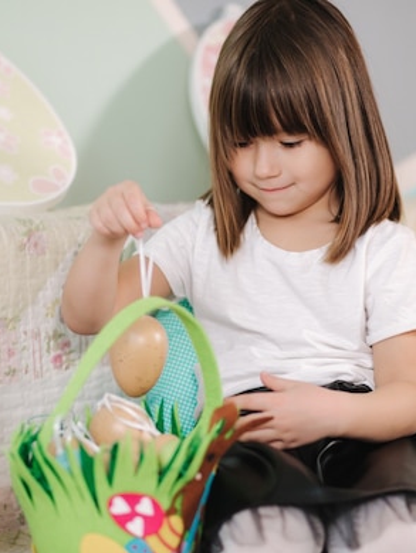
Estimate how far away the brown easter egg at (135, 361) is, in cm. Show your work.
Endpoints: (140, 317), (140, 397)
True span: about 8.0 cm
Span in the image = 397 - 317 = 80 px
Focal length: about 1050 px
Distance = focal length * true span / span in the image = 1050 * 8.0 / 80 = 105.0 cm
